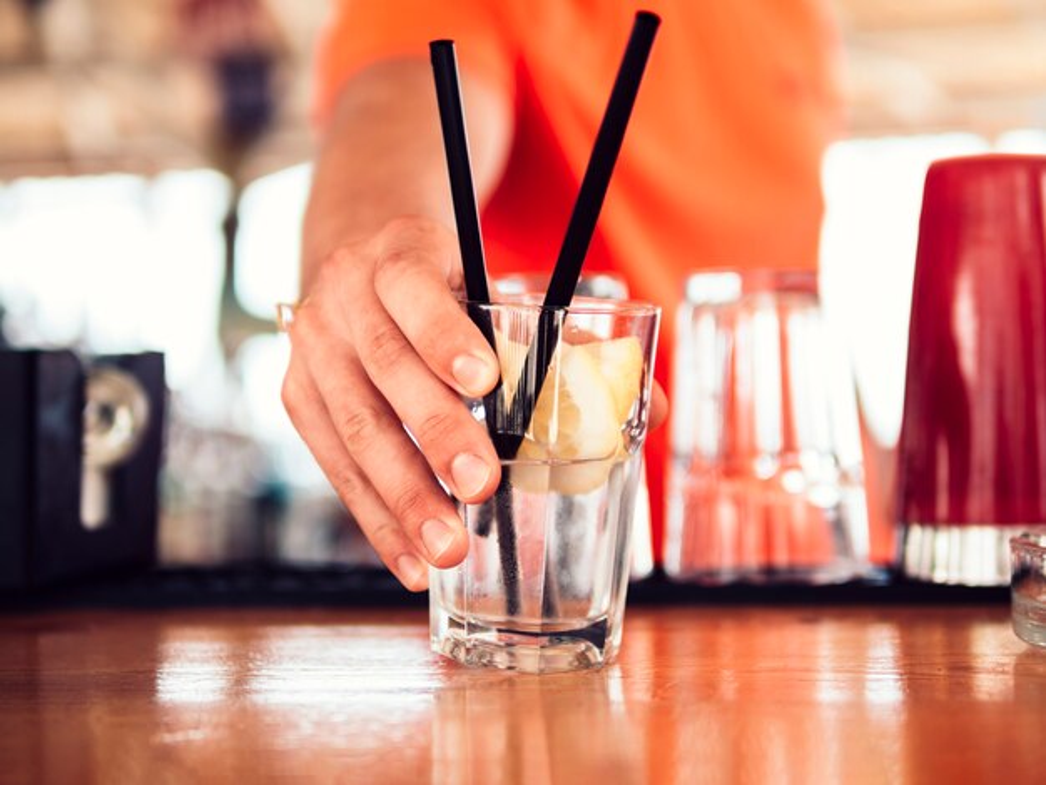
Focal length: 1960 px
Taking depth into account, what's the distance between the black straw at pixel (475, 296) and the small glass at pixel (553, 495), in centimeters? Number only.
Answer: 5.1
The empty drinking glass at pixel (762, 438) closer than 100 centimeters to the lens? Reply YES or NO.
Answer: YES.
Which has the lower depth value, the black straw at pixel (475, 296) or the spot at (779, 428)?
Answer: black straw at pixel (475, 296)
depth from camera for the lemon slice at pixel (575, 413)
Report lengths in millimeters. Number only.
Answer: 459
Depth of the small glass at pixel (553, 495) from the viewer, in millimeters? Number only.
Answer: 466
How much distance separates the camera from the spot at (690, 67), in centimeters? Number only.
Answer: 90.3
